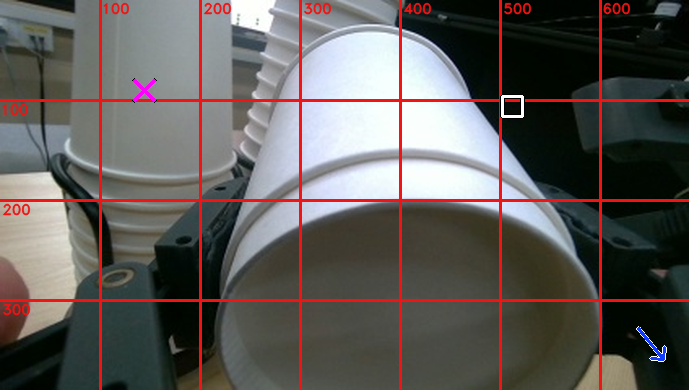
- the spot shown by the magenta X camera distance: 6.2 inches
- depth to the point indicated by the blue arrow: 2.4 inches
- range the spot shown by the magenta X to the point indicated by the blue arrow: 7.5 inches
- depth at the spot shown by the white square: 40.3 inches
